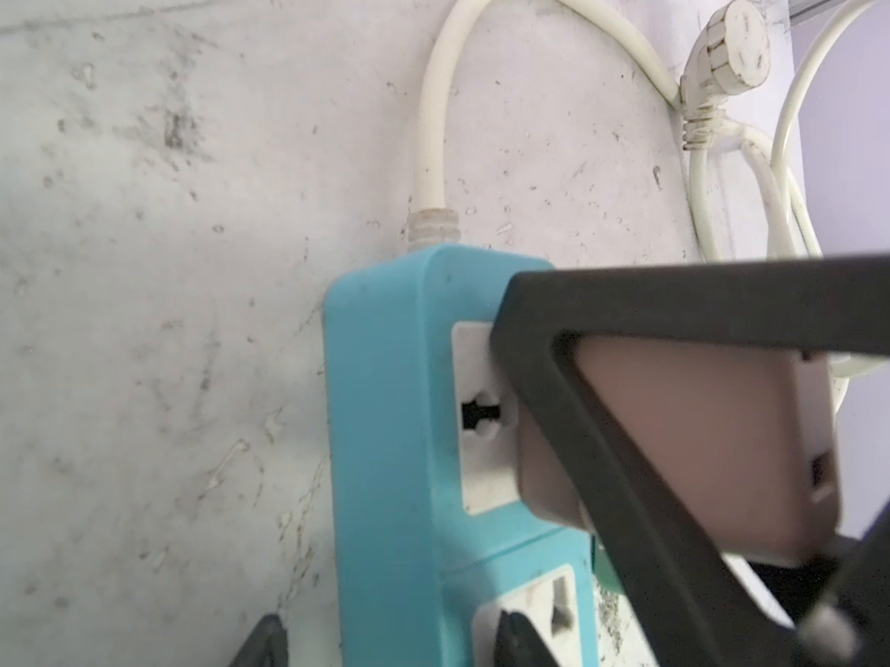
- If you had to point to where the pink plug @ (702, 440) isn't, would you point right or left of centre?
- Left.
- Packing a shelf left to right in the order shown in the photo, does the pink plug @ (702, 440) go in before or after the strip @ (383, 417)?
- After.
